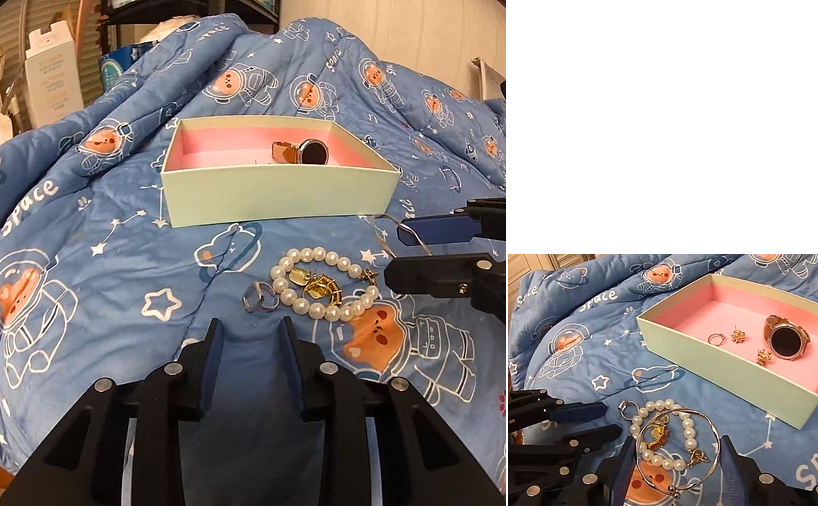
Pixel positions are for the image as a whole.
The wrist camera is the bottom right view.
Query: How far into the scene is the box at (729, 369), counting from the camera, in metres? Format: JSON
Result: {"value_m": 0.161}
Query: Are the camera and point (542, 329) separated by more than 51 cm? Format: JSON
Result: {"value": false}
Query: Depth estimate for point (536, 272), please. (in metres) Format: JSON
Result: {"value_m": 0.307}
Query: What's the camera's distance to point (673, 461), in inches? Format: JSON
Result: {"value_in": 5.8}
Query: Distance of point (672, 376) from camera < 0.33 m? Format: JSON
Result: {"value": true}
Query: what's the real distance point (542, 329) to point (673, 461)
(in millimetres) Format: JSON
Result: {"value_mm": 335}
